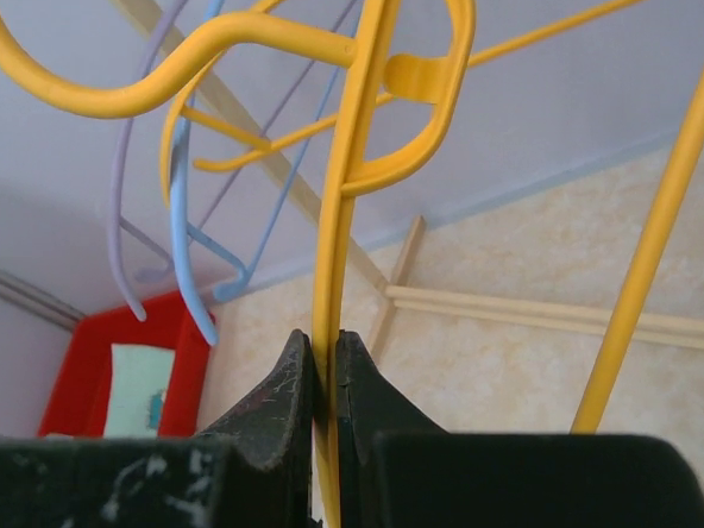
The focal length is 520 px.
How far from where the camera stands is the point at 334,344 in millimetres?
127

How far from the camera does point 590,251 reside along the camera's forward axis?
63.0 cm

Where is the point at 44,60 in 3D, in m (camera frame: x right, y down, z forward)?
(-0.341, -0.226, 0.563)

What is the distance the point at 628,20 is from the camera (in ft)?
1.83

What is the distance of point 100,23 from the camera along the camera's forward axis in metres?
0.53

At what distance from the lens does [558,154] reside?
698mm

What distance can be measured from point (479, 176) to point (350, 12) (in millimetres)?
298

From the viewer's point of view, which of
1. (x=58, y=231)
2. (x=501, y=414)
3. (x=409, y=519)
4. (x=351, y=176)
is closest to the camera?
(x=409, y=519)

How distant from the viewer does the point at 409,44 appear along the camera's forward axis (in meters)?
0.57

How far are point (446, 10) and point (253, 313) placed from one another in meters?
0.53

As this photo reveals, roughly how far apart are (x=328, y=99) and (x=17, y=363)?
0.69 m

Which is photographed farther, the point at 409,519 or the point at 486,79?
the point at 486,79

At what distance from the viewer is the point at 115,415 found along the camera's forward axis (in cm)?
82.9

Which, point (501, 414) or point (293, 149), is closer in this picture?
point (501, 414)

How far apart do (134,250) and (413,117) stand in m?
0.49

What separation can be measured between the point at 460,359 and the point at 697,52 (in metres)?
0.45

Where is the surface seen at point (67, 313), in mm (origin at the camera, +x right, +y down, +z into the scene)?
(-532, 92, 947)

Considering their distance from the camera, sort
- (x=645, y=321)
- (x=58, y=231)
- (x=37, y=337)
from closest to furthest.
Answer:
(x=645, y=321), (x=58, y=231), (x=37, y=337)

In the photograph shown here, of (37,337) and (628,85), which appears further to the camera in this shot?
(37,337)

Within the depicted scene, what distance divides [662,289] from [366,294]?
1.228 feet

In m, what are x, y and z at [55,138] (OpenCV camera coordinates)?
(-0.379, -0.160, 0.648)

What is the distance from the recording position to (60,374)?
88.6 cm

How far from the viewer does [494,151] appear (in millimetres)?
694
